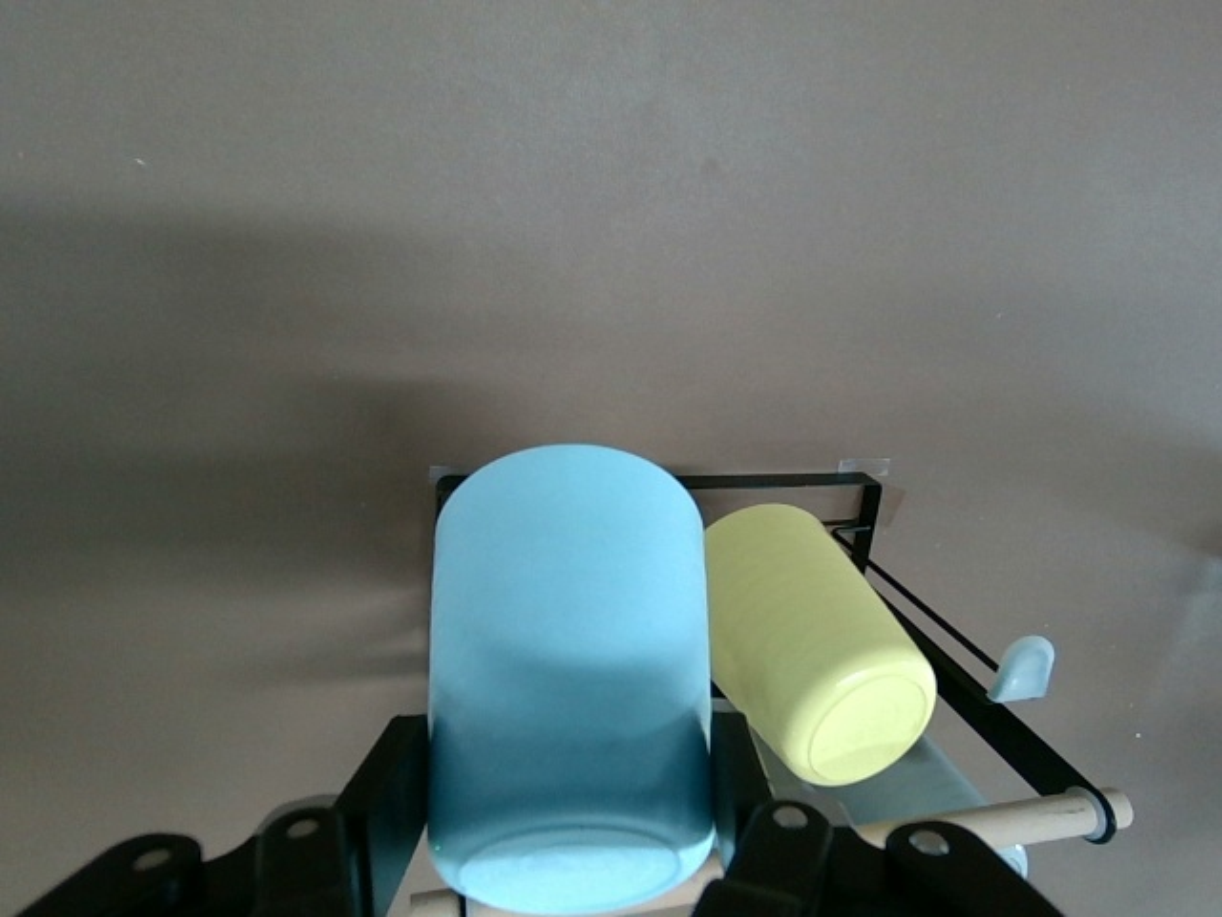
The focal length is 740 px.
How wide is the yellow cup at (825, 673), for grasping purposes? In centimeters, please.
Best guess: 5.9 cm.
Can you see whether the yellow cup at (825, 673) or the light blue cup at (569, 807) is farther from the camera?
The yellow cup.
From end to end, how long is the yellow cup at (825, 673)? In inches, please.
Roughly 4.0 in at its longest.
